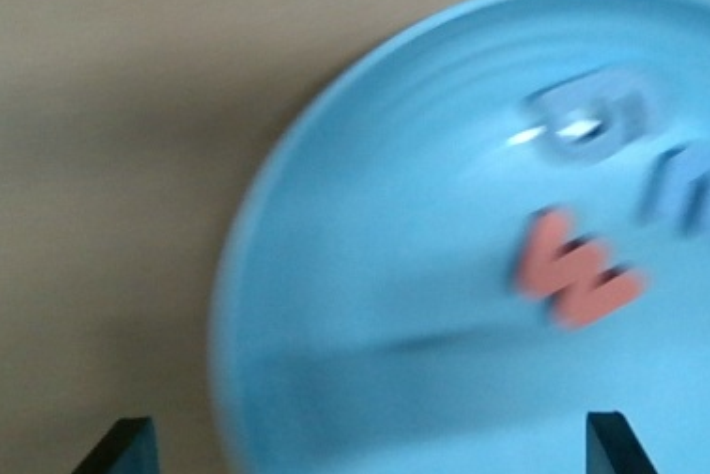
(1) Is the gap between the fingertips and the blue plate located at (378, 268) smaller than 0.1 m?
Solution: yes
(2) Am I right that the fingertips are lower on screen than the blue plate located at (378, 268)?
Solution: yes
